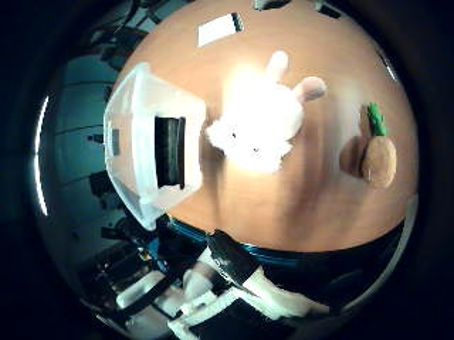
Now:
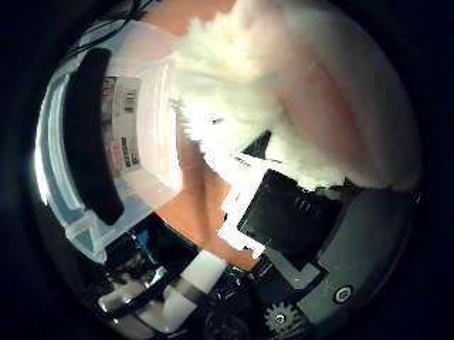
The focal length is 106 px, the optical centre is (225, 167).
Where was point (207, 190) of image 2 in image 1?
[217, 181]
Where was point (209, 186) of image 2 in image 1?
[218, 178]
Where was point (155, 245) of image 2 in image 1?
[165, 250]
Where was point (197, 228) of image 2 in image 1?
[210, 213]
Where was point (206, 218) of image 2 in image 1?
[216, 202]
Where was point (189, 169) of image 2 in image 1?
[206, 170]
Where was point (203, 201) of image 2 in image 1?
[215, 189]
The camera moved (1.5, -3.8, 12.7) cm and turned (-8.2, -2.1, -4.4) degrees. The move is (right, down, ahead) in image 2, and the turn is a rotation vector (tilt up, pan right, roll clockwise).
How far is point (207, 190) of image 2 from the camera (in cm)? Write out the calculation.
In image 1: (217, 181)
Lens distortion: small
Corrected for the turn = (217, 181) rotated by (8.2, 2.1, 4.4) degrees = (220, 165)
Parallax in y = 165 - 190 = -25 px
Pixels from centre = 165 - 167 = -2 px
Depth = (focal length * move down - pixels from centre * move ahead) / parallax = (106 * (-3.8) - (-2) * 12.7) / (-25) = (-402.8 - (-25.4)) / (-25) = -377.4 / (-25) = 15.1 cm
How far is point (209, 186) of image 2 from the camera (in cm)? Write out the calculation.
In image 1: (218, 178)
Lens distortion: small
Corrected for the turn = (218, 178) rotated by (8.2, 2.1, 4.4) degrees = (222, 162)
Parallax in y = 162 - 186 = -24 px
Pixels from centre = 162 - 167 = -5 px
Depth = (focal length * move down - pixels from centre * move ahead) / parallax = (106 * (-3.8) - (-5) * 12.7) / (-24) = (-402.8 - (-63.5)) / (-24) = -339.3 / (-24) = 14.1 cm
